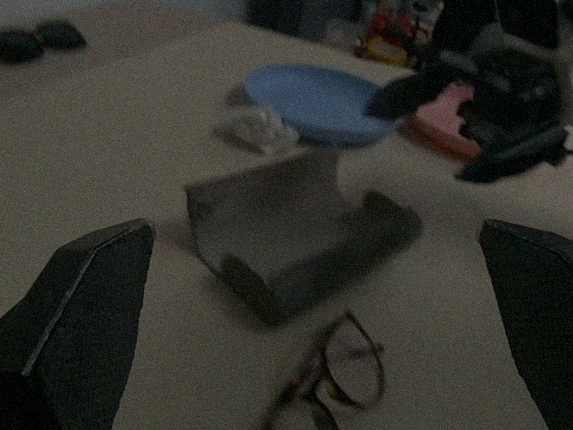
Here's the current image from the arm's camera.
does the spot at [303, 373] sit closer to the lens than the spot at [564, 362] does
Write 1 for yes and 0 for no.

0

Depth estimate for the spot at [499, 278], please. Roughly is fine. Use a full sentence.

The camera is separated from the spot at [499, 278] by 10 cm.

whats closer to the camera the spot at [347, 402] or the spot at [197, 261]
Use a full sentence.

Between the spot at [347, 402] and the spot at [197, 261], the one more in the foreground is the spot at [347, 402].

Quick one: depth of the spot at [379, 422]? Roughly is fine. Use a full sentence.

The spot at [379, 422] has a depth from the camera of 25 cm.

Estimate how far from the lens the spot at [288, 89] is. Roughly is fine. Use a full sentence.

By my estimate, the spot at [288, 89] is 60 cm from the camera.

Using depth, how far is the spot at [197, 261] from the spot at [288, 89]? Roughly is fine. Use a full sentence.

Measured in 3D, the distance from the spot at [197, 261] to the spot at [288, 89] is 34 cm.

